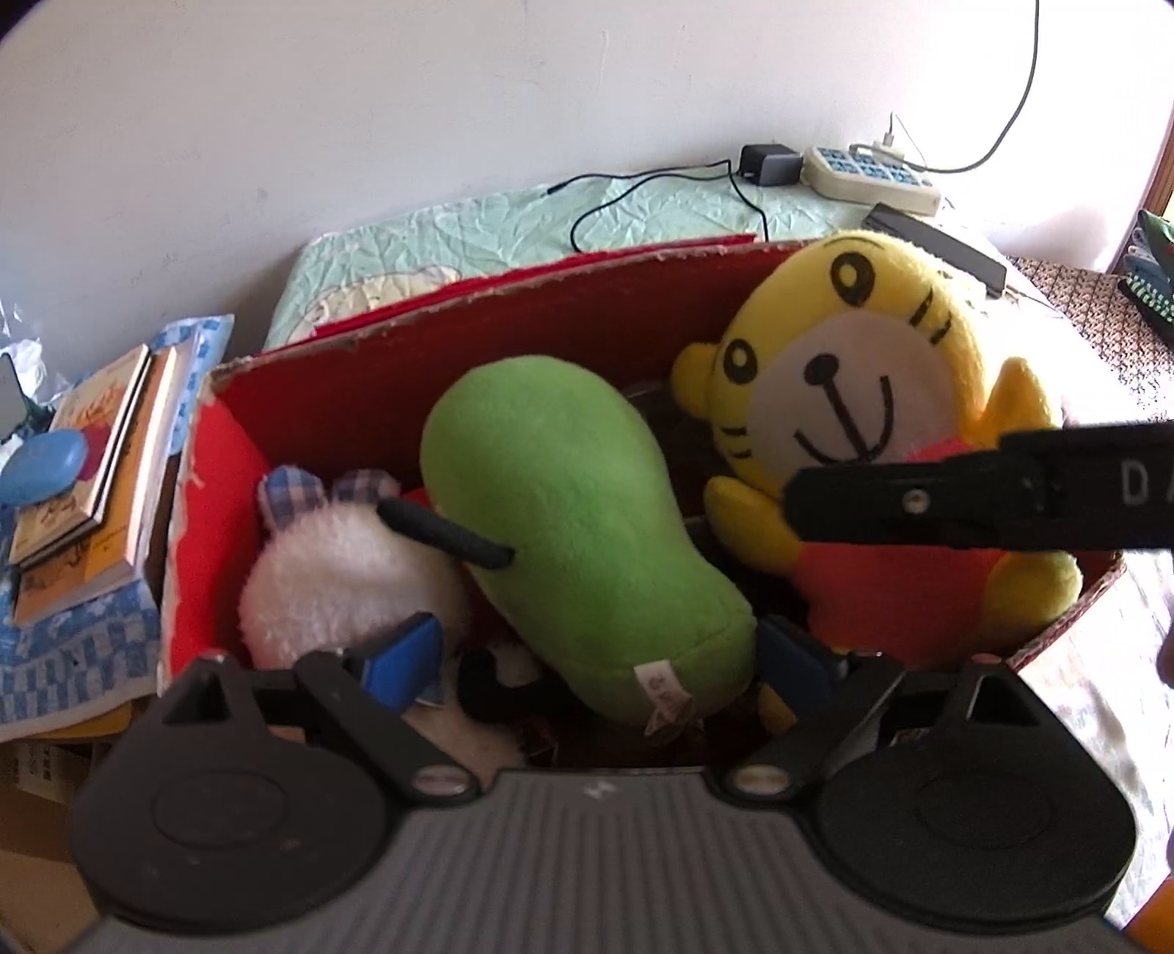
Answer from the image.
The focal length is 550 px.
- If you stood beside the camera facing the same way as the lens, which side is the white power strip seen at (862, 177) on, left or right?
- right
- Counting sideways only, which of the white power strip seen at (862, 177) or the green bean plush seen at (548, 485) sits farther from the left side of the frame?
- the white power strip
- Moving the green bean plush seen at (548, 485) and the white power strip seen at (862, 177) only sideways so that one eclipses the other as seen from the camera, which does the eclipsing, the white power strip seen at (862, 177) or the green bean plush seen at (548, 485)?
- the green bean plush
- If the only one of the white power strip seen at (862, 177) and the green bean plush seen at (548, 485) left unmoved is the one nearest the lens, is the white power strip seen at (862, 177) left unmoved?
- no
